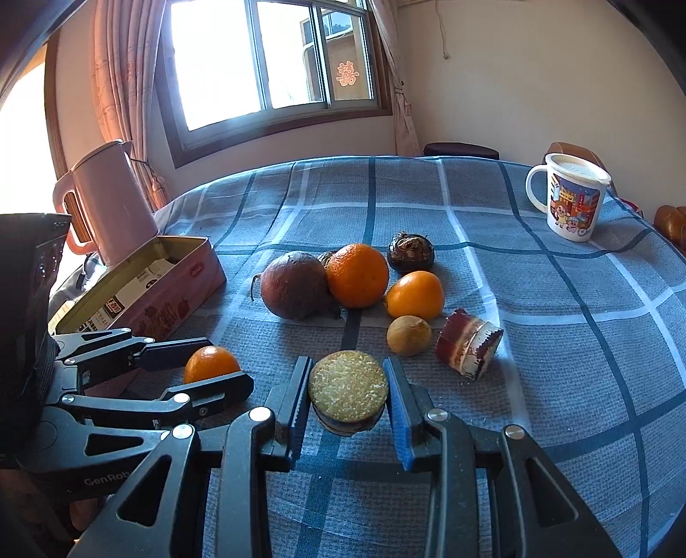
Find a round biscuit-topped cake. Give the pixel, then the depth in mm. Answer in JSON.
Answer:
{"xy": [348, 387], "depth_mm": 101}

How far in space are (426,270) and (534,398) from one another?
0.14 metres

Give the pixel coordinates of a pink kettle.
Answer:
(109, 202)

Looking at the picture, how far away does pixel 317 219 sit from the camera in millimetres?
333

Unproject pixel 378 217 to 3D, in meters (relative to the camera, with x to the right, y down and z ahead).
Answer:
(0.041, -0.098, 0.320)

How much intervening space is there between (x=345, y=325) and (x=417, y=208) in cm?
21.6

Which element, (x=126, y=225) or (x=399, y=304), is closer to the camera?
(x=399, y=304)

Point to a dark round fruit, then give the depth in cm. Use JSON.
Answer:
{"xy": [410, 252], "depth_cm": 21.7}

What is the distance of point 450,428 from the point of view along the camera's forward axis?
69 millimetres

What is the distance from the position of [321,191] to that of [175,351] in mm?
302

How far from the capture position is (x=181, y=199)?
1.443 ft

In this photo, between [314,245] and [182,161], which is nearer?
[314,245]

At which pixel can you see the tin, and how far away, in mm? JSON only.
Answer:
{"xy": [146, 292], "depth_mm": 175}

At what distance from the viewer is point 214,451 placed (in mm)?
62

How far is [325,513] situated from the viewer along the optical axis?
9.3 centimetres

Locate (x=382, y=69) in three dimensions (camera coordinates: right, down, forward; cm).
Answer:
(30.6, -190.7, 160.1)

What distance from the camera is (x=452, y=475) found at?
5.0 cm

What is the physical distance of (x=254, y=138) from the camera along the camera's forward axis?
1155mm

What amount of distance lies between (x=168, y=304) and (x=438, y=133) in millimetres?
2569

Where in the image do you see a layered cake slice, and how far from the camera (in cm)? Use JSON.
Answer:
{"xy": [468, 349], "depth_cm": 12.6}

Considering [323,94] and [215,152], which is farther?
[323,94]

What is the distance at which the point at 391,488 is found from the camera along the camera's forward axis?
100 mm

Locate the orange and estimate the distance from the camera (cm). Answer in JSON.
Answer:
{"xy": [211, 364], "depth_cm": 13.7}
